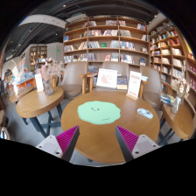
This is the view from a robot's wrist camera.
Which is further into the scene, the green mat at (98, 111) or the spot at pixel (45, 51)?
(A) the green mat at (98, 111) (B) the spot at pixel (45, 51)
(B) the spot at pixel (45, 51)

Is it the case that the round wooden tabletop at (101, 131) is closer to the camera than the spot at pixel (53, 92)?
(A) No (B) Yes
(B) Yes

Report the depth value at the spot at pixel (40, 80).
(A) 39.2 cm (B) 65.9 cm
(B) 65.9 cm

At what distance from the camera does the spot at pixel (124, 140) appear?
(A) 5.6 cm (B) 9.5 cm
(B) 9.5 cm

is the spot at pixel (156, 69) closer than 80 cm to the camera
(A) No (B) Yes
(A) No

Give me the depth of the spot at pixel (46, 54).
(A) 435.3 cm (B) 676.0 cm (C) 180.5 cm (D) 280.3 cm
(A) 435.3 cm

